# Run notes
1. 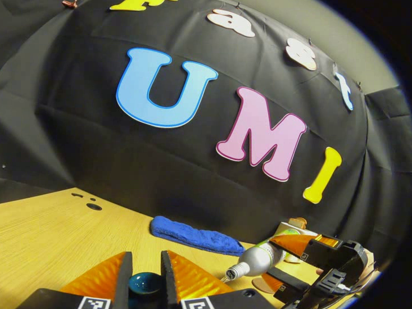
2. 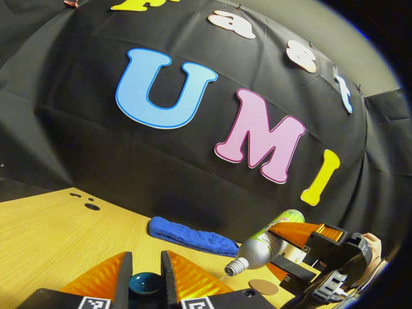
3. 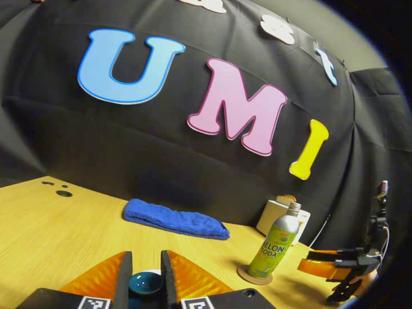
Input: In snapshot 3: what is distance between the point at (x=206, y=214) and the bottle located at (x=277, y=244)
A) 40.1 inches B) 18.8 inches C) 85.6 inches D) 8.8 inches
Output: B
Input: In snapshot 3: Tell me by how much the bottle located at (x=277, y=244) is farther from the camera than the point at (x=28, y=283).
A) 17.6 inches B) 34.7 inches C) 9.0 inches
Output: C
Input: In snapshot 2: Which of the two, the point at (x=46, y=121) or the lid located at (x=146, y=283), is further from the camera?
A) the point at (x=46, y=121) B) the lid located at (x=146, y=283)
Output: A
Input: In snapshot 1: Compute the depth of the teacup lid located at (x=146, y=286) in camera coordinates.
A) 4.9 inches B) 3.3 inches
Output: B
